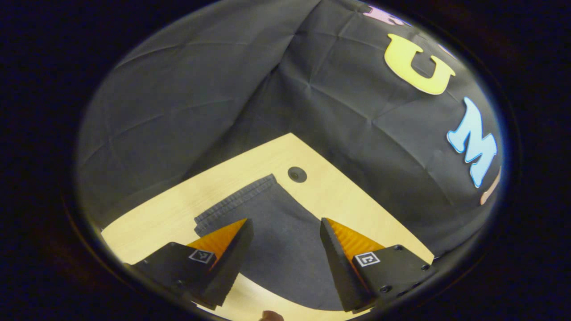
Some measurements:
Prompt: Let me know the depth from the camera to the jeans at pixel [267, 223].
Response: 26.6 centimetres

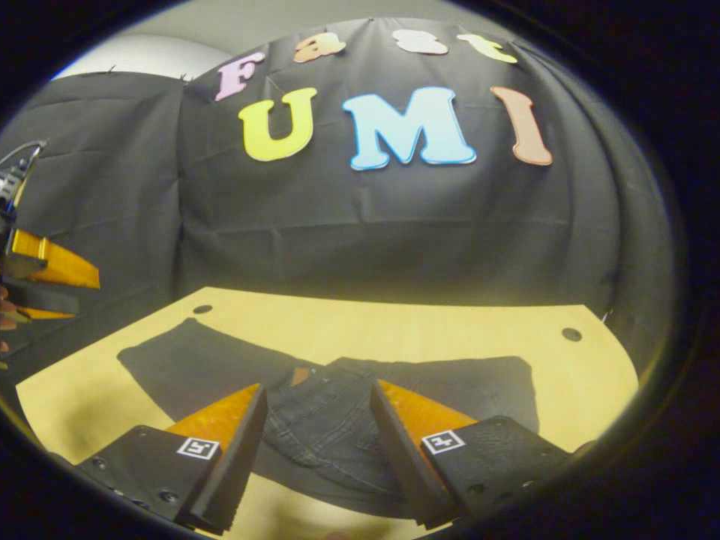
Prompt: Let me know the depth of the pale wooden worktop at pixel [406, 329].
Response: 48.5 centimetres

